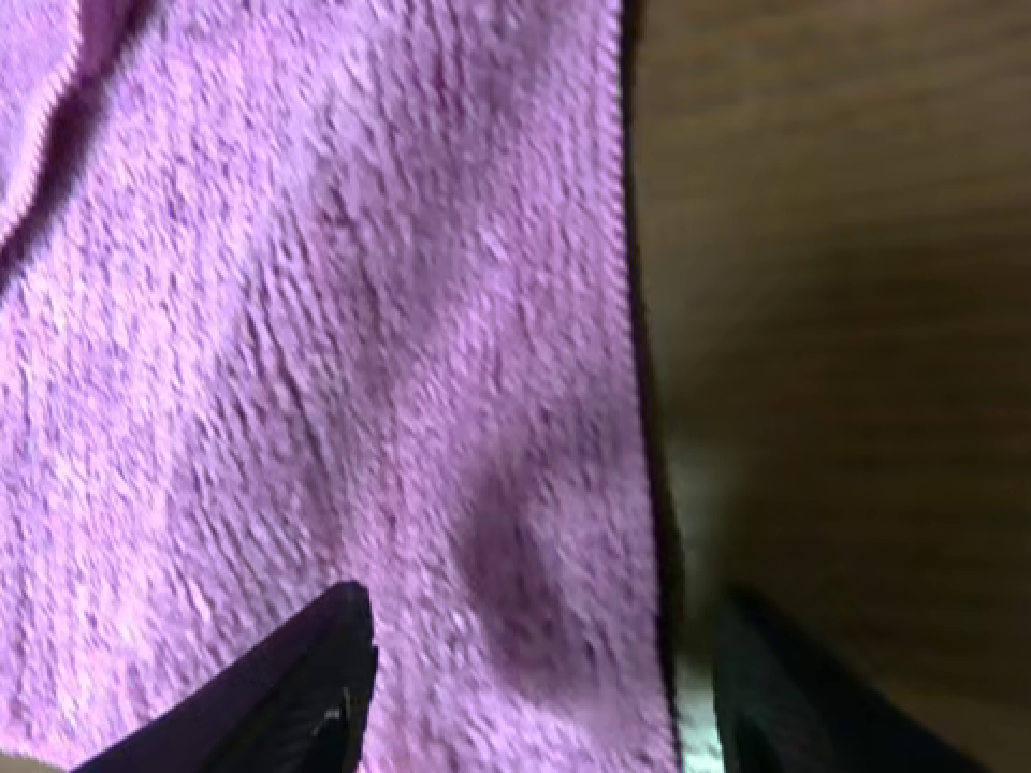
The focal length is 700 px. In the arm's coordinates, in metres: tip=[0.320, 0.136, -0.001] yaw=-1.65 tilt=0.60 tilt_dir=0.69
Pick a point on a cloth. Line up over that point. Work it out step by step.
Cloth: pixel (293, 396)
Going straight down, the gripper lands at: (568, 618)
Gap right in the image ~ -0.054 m
Gap up in the image ~ 0.032 m
Image right, in the arm's axes = (cos(yaw), sin(yaw)) = (cos(-1.65), sin(-1.65)) = (-0.079, -0.997)
Image up, in the arm's axes = (-sin(yaw), cos(yaw)) = (0.997, -0.079)
Move = gap right * image right + gap up * image up = -0.054 * (-0.079, -0.997) + 0.032 * (0.997, -0.079) = (0.036, 0.051) m
Goal = tip + move = (0.320, 0.136) + (0.036, 0.051) = (0.356, 0.187) m
Distance to move = sqrt(0.036**2 + 0.051**2) = 0.062 m
Lined up before moving (within 0.02 m)? 0.062 >= 0.02, so no
